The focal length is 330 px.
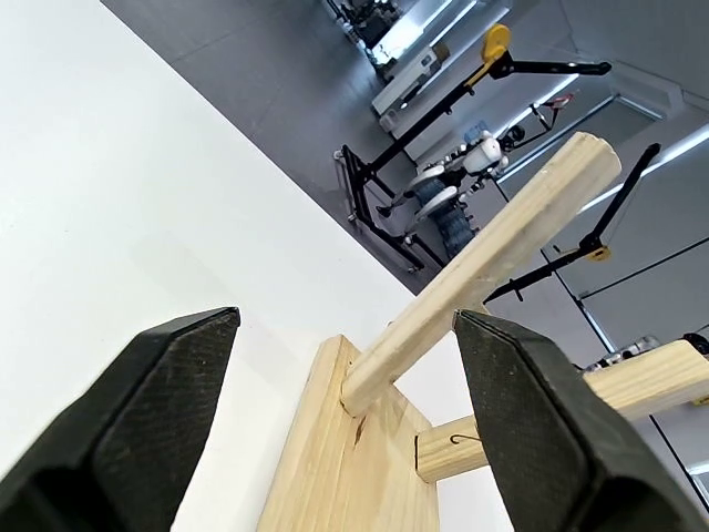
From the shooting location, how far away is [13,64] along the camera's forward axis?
0.208m

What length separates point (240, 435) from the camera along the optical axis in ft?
0.675

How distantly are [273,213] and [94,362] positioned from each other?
0.740 feet

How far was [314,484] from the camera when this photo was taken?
199mm

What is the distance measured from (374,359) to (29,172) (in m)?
0.235

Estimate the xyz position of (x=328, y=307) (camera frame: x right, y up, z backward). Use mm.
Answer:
(-27, -18, -346)

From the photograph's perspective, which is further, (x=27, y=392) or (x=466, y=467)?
(x=466, y=467)

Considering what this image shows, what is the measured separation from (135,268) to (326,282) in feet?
0.625

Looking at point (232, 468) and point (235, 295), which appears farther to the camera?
point (235, 295)

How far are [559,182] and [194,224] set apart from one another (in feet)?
0.818

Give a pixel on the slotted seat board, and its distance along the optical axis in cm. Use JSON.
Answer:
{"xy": [345, 478], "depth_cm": 21.8}

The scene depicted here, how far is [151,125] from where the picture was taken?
0.279 m

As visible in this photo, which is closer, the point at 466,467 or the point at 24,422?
the point at 24,422

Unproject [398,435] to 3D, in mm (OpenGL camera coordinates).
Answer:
(37, -123, -286)

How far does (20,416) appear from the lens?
0.134m

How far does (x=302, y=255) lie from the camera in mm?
359

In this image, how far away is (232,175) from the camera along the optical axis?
13.05 inches

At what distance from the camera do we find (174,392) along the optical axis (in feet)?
0.225
